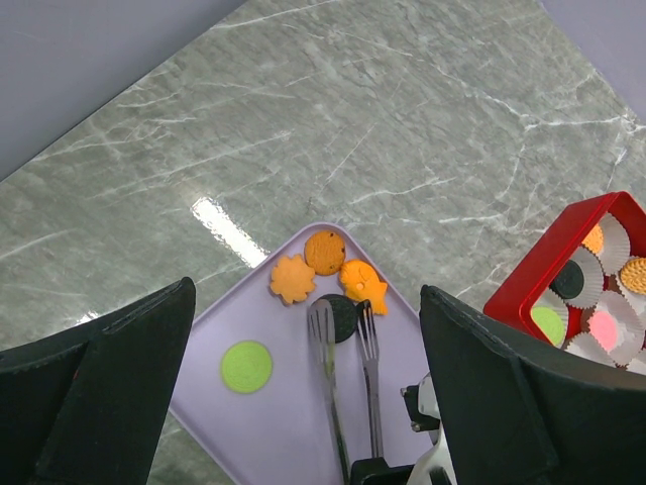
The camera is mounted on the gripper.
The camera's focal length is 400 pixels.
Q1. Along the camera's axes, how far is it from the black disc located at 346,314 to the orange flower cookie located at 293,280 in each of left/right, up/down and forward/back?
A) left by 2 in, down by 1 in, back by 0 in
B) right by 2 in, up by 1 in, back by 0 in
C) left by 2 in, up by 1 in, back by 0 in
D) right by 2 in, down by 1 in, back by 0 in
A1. C)

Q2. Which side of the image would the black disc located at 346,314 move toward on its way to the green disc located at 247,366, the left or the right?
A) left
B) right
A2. A)

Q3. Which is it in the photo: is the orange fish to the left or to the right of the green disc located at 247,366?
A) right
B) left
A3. A)

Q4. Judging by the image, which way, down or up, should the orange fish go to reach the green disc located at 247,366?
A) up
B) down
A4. B)

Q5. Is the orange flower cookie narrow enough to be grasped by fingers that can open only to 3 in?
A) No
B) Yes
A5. B)

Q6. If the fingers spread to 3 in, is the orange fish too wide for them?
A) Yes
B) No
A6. B)

